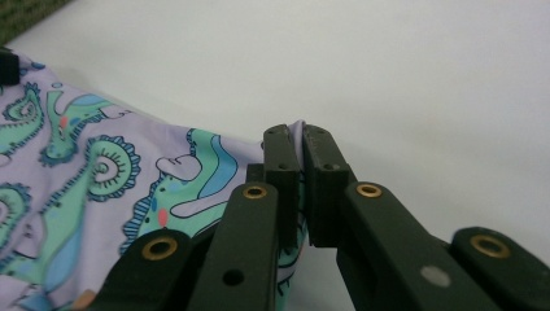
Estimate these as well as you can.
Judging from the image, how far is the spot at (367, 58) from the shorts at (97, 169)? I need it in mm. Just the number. 187
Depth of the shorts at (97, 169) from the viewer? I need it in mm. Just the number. 165
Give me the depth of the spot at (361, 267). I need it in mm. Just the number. 70
